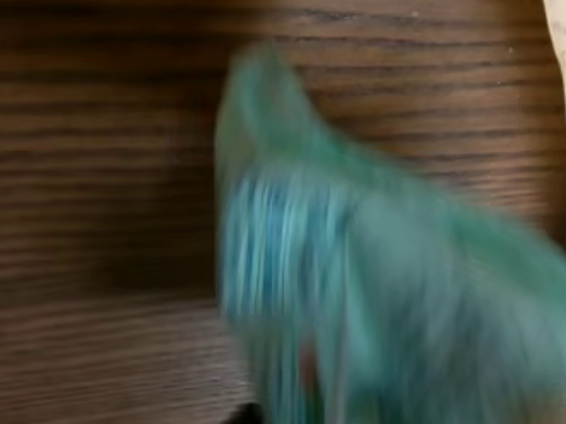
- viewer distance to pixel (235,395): 16.8 cm
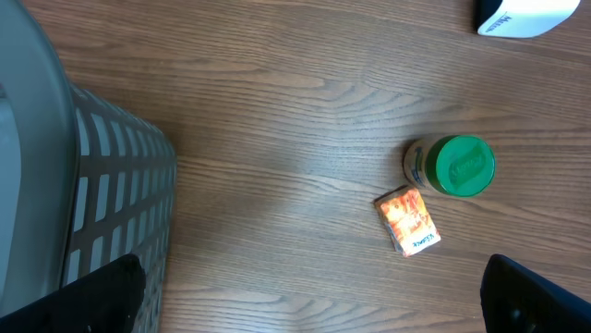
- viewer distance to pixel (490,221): 40.3 cm
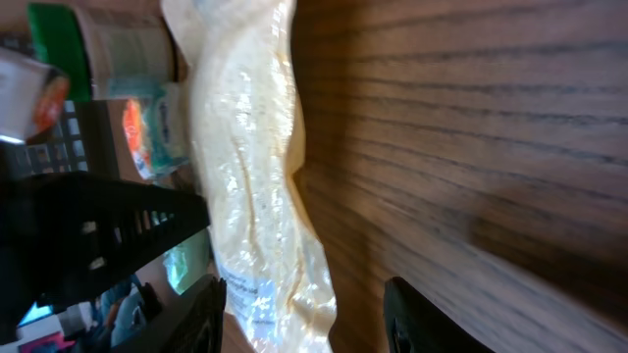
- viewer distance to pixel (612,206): 7.4 cm
